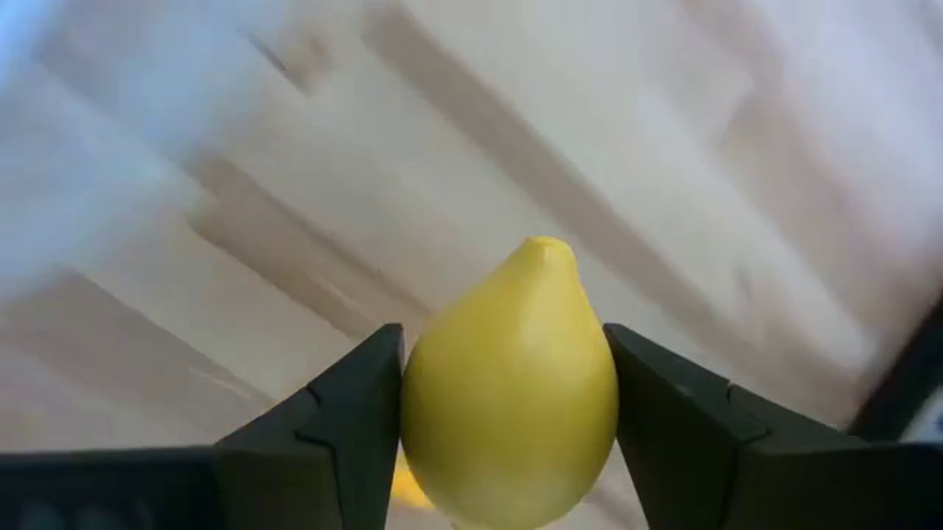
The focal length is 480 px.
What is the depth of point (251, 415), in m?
0.162
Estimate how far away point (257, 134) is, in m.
0.151
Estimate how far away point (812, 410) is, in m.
0.226
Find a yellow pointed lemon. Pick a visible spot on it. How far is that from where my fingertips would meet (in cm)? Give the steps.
Where the fingertips would meet: pixel (515, 343), depth ≈ 10.9 cm
Yellow pointed lemon: pixel (509, 377), depth ≈ 8.1 cm
Ahead = object depth - fingertip depth = 8.1 - 10.9 = -2.8 cm
Right of the fingertips ≈ -0.4 cm
Down from the fingertips ≈ 0.1 cm
Total distance = √(ahead² + right² + down²) = √((-2.8)² + (-0.4)² + 0.1²) = 2.8 cm
